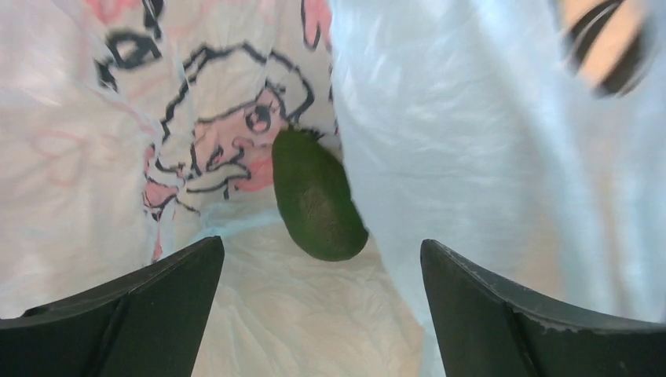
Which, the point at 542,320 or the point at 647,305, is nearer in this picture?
the point at 542,320

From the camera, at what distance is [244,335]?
0.307 meters

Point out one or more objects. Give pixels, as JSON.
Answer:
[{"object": "dark green oval fruit", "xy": [318, 200]}]

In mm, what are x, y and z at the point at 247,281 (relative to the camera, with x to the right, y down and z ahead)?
(-81, 80, 300)

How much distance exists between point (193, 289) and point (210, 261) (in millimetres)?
17

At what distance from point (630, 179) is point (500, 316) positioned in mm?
253

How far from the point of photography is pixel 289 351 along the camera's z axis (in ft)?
1.000

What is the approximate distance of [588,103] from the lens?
0.803 ft

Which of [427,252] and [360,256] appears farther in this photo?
[360,256]

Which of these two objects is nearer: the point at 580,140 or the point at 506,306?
the point at 506,306

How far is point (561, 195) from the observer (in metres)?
0.253

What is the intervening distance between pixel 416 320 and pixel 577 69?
0.754 feet

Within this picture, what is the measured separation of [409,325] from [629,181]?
0.667 feet

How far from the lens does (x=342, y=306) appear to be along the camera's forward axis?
293 millimetres

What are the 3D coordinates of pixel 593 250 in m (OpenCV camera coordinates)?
(0.198, 0.046, 0.259)

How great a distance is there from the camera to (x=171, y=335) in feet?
0.333

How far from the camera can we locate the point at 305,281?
0.294 metres

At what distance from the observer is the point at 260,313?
30.4cm
